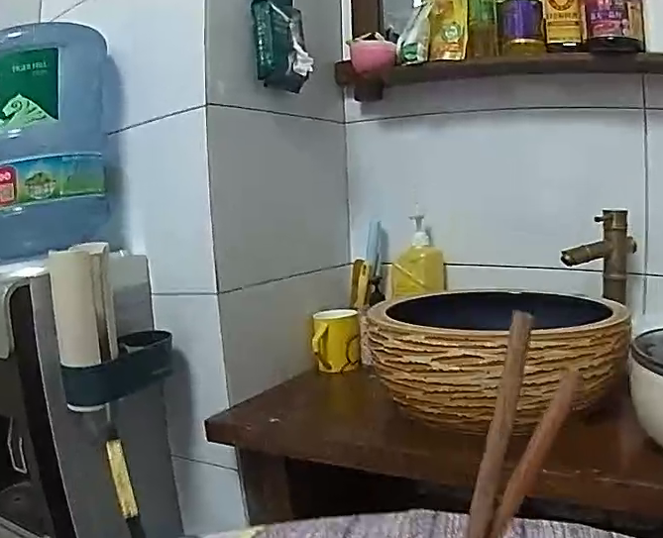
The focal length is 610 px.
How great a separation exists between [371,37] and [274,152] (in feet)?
1.00

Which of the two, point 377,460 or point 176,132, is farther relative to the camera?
point 176,132

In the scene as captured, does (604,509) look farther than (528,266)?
No

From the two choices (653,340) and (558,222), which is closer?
(653,340)

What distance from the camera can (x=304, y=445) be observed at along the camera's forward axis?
81.2cm

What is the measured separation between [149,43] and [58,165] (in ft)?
0.86

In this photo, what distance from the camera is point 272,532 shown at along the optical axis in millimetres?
524

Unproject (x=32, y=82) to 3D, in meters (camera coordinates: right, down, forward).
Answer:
(-0.468, -0.315, 0.852)

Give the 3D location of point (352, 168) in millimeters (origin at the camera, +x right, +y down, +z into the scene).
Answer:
(40, -209, 1260)

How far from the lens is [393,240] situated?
4.023 feet

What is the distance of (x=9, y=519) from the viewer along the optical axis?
90.5cm

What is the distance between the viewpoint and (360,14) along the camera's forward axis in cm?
118.7

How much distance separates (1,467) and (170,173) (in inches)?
23.64

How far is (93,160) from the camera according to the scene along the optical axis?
96.1 cm

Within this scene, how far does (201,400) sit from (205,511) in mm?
221

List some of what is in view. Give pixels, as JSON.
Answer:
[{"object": "water dispenser", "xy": [35, 386]}, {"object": "woven basin", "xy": [496, 357]}]

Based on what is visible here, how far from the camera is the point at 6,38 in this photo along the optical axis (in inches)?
32.82

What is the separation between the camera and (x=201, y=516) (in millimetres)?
1047
